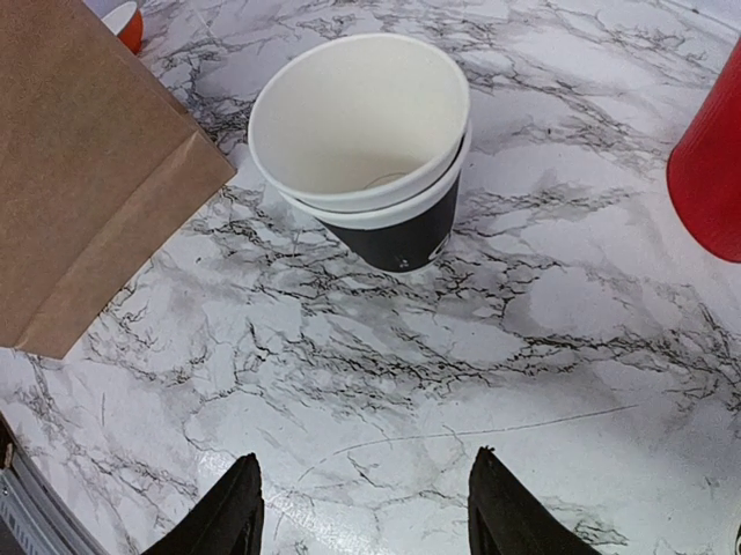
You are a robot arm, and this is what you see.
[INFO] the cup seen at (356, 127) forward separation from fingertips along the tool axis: 14.6 centimetres
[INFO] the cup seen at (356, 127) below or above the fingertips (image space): above
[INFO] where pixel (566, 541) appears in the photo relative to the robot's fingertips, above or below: below
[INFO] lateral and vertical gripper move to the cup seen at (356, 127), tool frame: left by 0.3 centimetres, up by 7.0 centimetres
